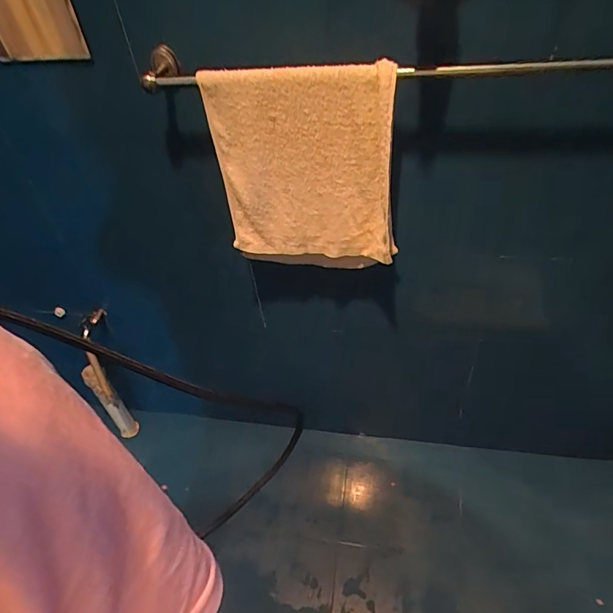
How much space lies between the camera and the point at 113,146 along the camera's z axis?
41.04 inches

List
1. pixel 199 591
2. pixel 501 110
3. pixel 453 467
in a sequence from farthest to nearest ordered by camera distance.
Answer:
pixel 453 467 > pixel 501 110 > pixel 199 591

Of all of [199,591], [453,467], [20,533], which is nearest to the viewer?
[20,533]

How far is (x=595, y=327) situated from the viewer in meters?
1.290

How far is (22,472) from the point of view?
0.139m

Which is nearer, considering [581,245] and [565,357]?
[581,245]

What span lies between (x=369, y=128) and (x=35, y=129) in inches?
33.48

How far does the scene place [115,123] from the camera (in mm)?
996

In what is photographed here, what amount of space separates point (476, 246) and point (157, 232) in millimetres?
804

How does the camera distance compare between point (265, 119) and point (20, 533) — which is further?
point (265, 119)

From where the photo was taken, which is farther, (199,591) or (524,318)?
(524,318)

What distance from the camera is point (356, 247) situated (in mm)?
857

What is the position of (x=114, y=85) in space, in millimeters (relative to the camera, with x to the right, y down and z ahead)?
(-389, -448, 931)

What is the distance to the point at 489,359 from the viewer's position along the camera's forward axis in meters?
1.479

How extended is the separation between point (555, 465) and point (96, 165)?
1476 mm

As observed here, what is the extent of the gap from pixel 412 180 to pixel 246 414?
2.926 feet

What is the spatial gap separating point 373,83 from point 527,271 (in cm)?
78.1

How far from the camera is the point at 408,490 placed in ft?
4.362

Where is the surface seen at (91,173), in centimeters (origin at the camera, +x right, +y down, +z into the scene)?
(-51.8, -32.0, 110.9)

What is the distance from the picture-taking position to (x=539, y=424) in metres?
1.516

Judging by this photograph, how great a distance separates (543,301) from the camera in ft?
4.220

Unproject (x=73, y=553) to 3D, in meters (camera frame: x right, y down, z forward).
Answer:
(-0.081, 0.086, 0.160)

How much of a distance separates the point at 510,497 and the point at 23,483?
55.63 inches
